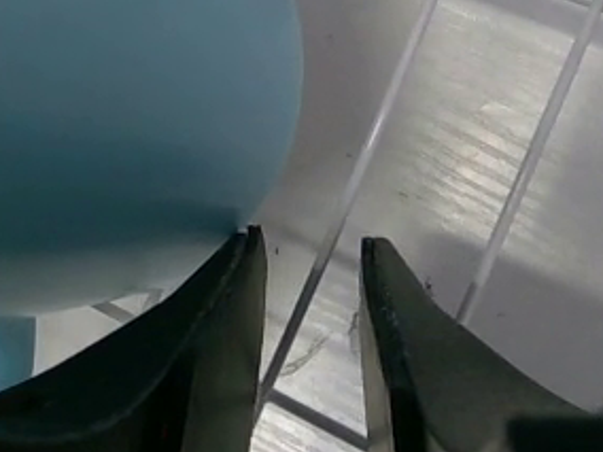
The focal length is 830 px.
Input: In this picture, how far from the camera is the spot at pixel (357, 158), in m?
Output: It's roughly 0.193 m from the lens.
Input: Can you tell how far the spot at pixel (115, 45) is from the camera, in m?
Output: The depth is 0.112 m.
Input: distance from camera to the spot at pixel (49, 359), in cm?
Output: Somewhere near 22.1 cm.
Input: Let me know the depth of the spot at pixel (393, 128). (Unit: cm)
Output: Estimated at 19.1 cm.
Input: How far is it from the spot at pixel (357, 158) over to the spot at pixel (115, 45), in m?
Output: They're about 0.089 m apart.
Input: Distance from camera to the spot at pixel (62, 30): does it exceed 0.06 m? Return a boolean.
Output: true
